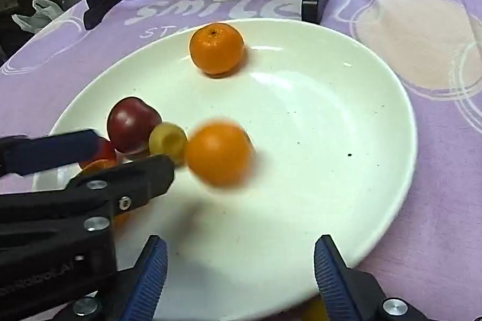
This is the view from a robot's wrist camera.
* **the orange near [217, 46] width estimate:** 45 mm
* **the orange near [217, 46]–the oval white plate near [325, 115] distance:** 103 mm
* **the oval white plate depth:** 225 mm
